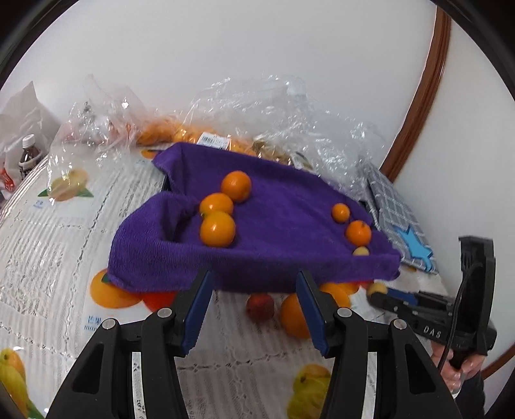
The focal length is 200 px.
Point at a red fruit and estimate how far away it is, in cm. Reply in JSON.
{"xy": [260, 306], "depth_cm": 14.2}
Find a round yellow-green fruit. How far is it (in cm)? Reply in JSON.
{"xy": [377, 287], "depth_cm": 20.4}
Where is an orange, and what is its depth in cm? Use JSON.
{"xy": [294, 316], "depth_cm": 13.7}
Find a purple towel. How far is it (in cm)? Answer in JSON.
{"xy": [274, 206], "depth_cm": 28.4}
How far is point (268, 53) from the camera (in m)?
0.33
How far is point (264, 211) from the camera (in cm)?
26.3
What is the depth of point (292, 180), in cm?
35.1
